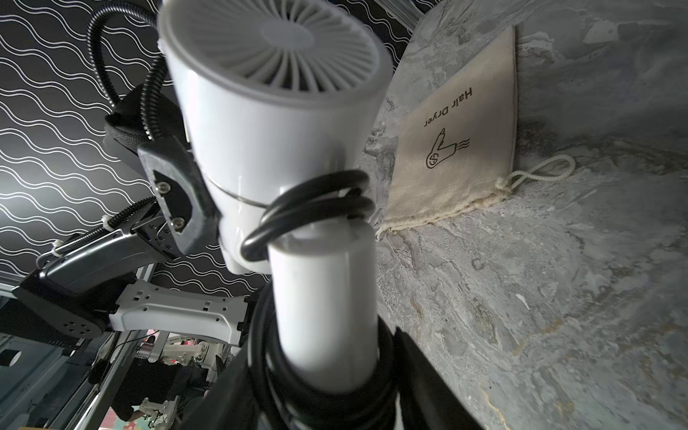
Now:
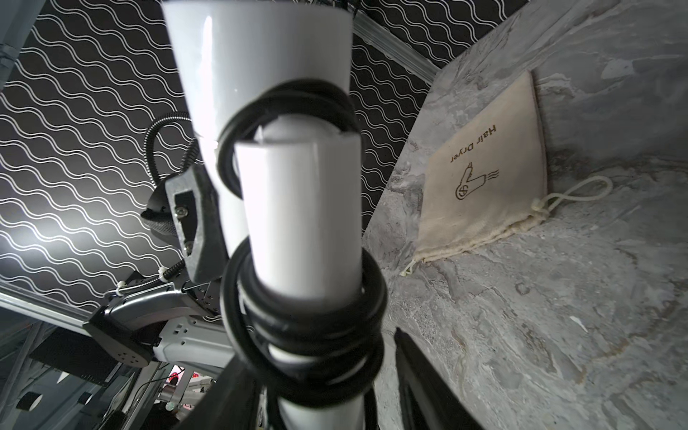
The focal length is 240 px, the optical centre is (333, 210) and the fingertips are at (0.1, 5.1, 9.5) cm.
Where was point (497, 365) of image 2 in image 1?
[448, 333]
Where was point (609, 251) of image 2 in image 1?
[560, 233]
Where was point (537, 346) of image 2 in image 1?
[484, 319]
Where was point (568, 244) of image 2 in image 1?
[524, 224]
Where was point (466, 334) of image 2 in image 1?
[423, 303]
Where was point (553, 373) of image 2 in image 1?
[495, 344]
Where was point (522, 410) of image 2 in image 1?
[464, 375]
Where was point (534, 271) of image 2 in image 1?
[490, 248]
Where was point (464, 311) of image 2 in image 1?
[423, 282]
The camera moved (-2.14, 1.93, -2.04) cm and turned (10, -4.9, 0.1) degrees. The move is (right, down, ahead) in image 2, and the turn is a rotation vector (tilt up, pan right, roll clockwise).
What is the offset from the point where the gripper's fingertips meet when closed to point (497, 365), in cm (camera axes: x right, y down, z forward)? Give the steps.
In image 1: (448, 333)
Lens distortion: small
With the camera's turn undone = (448, 333) rotated by (-10, 4.9, -0.1) degrees = (491, 400)
Parallax in y = 400 - 365 = 35 px
Pixels from centre = 400 - 210 = 190 px
Depth = (focal length * move down - pixels from centre * move ahead) / parallax = (240 * 1.93 - 190 * (-2.04)) / 35 = (463.2 - (-387.6)) / 35 = 850.8 / 35 = 24.3 cm
Right of the camera ≈ 16.7 cm
Down from the camera ≈ 14.6 cm
Offset = (right, down, depth) - fingertips = (16.7, 14.6, 24.3) - (0.1, 5.1, 9.5) = (16.6, 9.5, 14.8) cm
Between the fingers? no
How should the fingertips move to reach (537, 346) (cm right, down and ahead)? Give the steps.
In image 1: (484, 319)
Lens distortion: small
With the camera's turn undone = (484, 319) rotated by (-10, 4.9, -0.1) degrees = (534, 384)
Parallax in y = 384 - 346 = 38 px
Pixels from centre = 384 - 210 = 174 px
Depth = (focal length * move down - pixels from centre * move ahead) / parallax = (240 * 1.93 - 174 * (-2.04)) / 38 = (463.2 - (-354.96)) / 38 = 818.16 / 38 = 21.5 cm
Right of the camera ≈ 18.4 cm
Down from the camera ≈ 11.4 cm
Offset = (right, down, depth) - fingertips = (18.4, 11.4, 21.5) - (0.1, 5.1, 9.5) = (18.3, 6.3, 12.0) cm
Between the fingers? no
